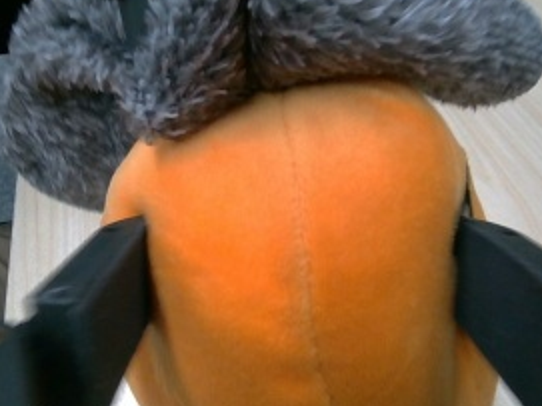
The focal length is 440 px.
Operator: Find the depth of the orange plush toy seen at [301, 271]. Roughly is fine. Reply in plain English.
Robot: The orange plush toy seen at [301, 271] is at a depth of 3 inches.
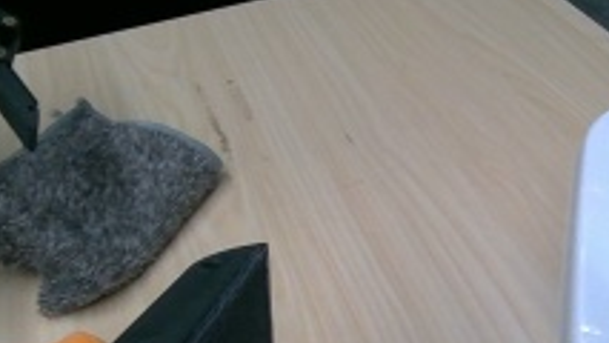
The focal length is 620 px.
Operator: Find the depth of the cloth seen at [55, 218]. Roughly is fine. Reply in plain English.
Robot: The cloth seen at [55, 218] is at a depth of 14 inches.
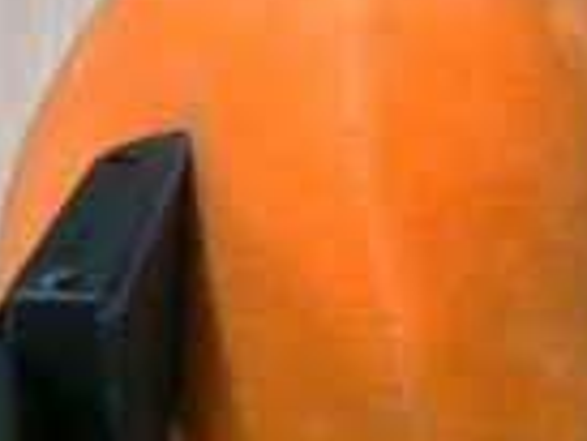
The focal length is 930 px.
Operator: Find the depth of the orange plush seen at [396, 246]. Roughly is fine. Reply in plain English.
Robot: The orange plush seen at [396, 246] is at a depth of 3 inches.
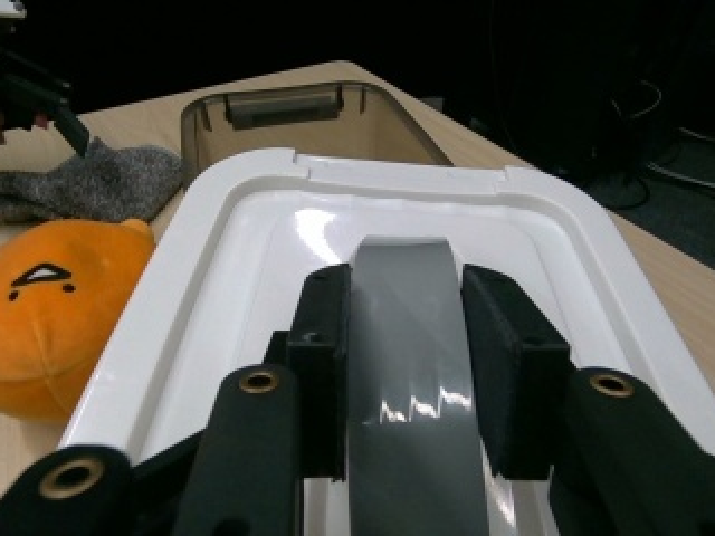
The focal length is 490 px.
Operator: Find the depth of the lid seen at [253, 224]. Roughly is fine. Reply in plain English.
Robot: The lid seen at [253, 224] is at a depth of 7 inches.
